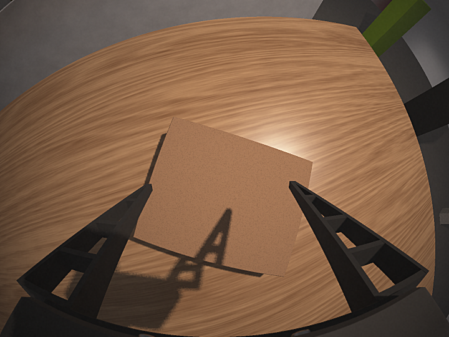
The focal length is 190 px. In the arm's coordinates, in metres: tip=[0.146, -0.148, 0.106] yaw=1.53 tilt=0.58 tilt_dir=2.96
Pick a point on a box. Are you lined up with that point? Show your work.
Box: at (224, 199)
Spot straight below the gripper: (214, 192)
Error right in the image ≈ 0.010 m
Error up in the image ≈ -0.008 m
Image right, in the arm's axes = (cos(yaw), sin(yaw)) = (cos(1.53), sin(1.53)) = (0.041, 0.999)
Image up, in the arm's axes = (-sin(yaw), cos(yaw)) = (-0.999, 0.041)
Move = error right × image right + error up × image up = 0.010 × (0.041, 0.999) + (-0.008) × (-0.999, 0.041) = (0.008, 0.010) m
Goal = tip + move = (0.146, -0.148) + (0.008, 0.010) = (0.154, -0.138) m
Length of the move = √(0.008² + 0.010²) = 0.013 m
Lined up (within 0.02 m)? 0.013 < 0.02, so yes
